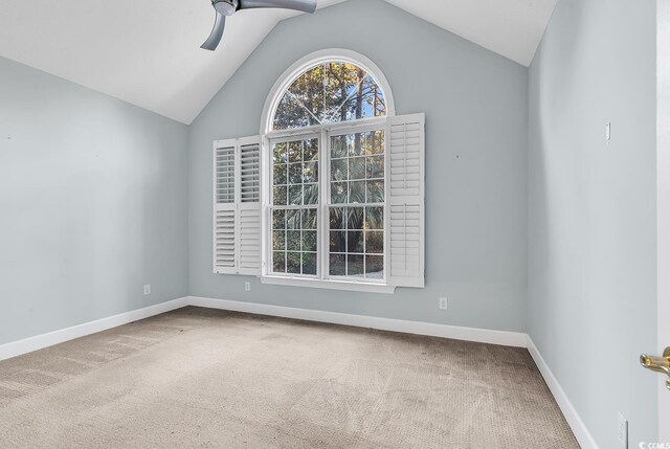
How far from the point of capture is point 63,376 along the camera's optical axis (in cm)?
263

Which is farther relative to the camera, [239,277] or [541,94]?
[239,277]

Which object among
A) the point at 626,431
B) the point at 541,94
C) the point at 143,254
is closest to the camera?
the point at 626,431

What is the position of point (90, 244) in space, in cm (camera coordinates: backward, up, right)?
(-365, -21, -257)

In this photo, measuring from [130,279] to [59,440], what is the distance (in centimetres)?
247

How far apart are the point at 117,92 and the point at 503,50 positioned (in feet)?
13.1

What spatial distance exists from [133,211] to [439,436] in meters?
3.93

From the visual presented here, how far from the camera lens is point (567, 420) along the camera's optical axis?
2.01 m

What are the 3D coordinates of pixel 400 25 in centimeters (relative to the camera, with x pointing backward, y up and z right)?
(-363, 208, 68)

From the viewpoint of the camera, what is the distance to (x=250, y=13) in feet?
12.6

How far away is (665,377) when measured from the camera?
2.92 feet

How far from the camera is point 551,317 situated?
2.42 metres

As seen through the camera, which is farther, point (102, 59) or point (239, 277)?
point (239, 277)

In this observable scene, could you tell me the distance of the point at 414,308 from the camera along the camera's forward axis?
3.60 m

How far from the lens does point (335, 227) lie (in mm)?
4043

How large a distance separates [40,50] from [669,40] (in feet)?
13.6

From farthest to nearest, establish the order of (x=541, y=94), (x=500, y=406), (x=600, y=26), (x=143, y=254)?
1. (x=143, y=254)
2. (x=541, y=94)
3. (x=500, y=406)
4. (x=600, y=26)

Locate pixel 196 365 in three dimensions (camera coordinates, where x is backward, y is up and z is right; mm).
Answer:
(-2836, -1151, -1130)

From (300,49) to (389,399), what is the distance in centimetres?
381

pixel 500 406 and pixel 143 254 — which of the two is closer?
pixel 500 406

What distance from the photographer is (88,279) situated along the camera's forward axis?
11.9 ft

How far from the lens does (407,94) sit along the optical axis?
3.63m

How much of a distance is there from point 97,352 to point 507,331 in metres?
3.76
